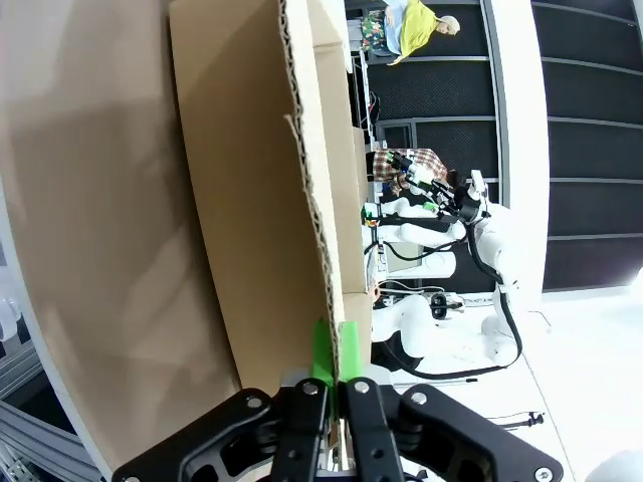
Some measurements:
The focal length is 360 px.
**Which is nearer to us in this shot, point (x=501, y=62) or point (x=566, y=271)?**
point (x=501, y=62)

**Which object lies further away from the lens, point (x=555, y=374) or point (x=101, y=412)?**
point (x=555, y=374)

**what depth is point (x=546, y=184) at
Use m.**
4.32

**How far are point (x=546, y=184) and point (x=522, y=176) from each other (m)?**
0.38

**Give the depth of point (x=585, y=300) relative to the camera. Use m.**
4.50

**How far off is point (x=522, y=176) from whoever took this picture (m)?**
4.36

